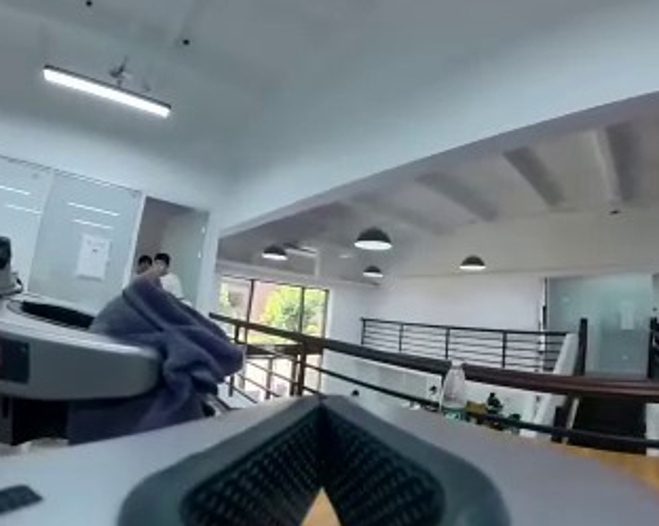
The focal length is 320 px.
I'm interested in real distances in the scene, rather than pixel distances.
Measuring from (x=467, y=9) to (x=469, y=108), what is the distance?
2.618ft

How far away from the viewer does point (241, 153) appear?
13.311 ft

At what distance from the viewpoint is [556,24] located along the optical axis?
1172 millimetres

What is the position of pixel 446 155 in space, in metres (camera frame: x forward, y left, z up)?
(1.676, -0.667, 0.604)

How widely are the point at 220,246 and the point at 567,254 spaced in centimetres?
694.6

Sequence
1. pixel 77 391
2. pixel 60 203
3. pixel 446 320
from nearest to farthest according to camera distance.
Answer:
pixel 77 391 → pixel 60 203 → pixel 446 320

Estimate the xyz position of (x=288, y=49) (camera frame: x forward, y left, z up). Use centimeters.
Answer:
(276.7, 41.8, 212.6)

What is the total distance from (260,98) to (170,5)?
59.01 inches

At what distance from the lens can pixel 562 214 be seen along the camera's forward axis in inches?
212.30

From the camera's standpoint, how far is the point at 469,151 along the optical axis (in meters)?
1.59

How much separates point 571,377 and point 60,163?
4564 millimetres

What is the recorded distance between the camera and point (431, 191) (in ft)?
17.43

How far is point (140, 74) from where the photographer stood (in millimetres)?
2960

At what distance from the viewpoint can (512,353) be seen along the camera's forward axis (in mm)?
5991

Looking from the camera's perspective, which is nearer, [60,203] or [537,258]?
[60,203]

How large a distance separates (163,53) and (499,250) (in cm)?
675.1

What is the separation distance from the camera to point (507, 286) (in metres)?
6.22

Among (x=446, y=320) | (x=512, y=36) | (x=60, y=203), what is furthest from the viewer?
(x=446, y=320)

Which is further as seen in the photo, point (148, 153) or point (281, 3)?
point (148, 153)

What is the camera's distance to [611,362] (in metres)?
4.92

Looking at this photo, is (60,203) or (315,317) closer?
(60,203)

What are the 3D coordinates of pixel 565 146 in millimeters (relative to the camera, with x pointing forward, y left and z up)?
(3630, -3268, 1554)

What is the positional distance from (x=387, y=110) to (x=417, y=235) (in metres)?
5.80
